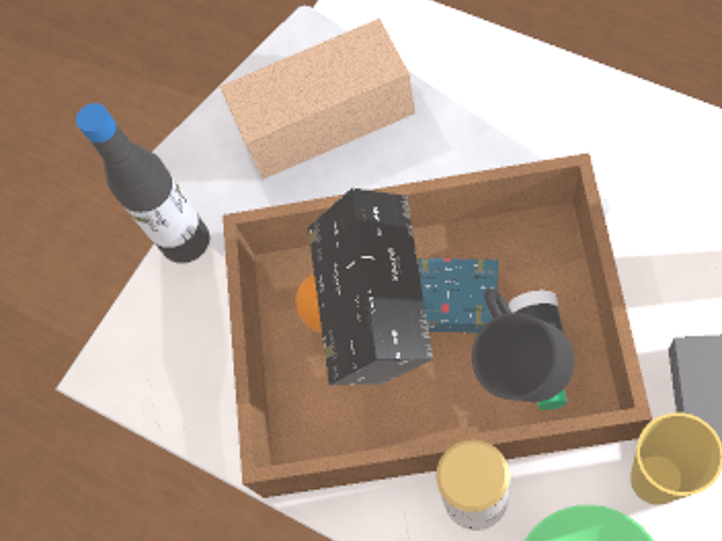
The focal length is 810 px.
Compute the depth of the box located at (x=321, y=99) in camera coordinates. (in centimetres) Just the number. 96.6
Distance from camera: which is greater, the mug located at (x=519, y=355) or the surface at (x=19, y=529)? surface at (x=19, y=529)
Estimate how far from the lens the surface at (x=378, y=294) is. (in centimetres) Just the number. 76.8
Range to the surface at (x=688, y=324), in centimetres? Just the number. 85.5
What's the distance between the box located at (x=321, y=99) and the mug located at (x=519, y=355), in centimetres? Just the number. 37.4
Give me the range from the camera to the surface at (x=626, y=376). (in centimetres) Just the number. 77.0
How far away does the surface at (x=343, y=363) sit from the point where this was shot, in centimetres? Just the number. 79.2
